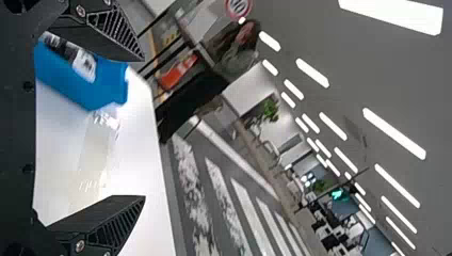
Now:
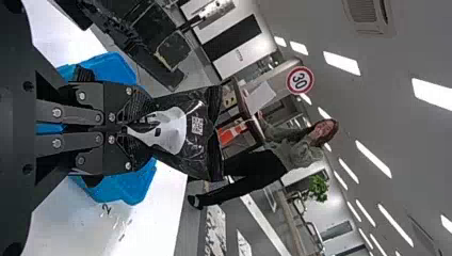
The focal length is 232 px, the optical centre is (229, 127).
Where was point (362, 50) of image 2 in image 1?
out of view
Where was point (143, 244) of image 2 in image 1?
[134, 141]
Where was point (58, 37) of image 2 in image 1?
out of view
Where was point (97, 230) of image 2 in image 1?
[96, 130]
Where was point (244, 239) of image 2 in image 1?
[213, 163]
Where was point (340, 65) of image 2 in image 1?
out of view
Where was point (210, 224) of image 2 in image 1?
[179, 156]
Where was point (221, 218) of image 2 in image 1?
[187, 150]
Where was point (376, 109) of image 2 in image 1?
[312, 25]
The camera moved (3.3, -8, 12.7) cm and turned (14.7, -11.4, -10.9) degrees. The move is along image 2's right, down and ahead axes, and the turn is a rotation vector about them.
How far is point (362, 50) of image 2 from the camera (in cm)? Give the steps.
In image 1: out of view, so can't triangulate
Depth ≈ 328.3 cm
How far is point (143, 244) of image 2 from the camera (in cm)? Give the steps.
In image 1: (134, 141)
Lens distortion: small
With the camera's turn undone = (134, 141) rotated by (-14.7, 11.4, 10.9) degrees = (175, 186)
Disparity in y = 186 - 244 = -58 px
Pixels from centre = 186 - 127 = 59 px
Depth = (focal length × move down - pixels from centre × move ahead) / disparity = (232 × (-8) - 59 × 12.7) / (-58) = (-1856 - 749.3) / (-58) = -2605.3 / (-58) = 44.9 cm
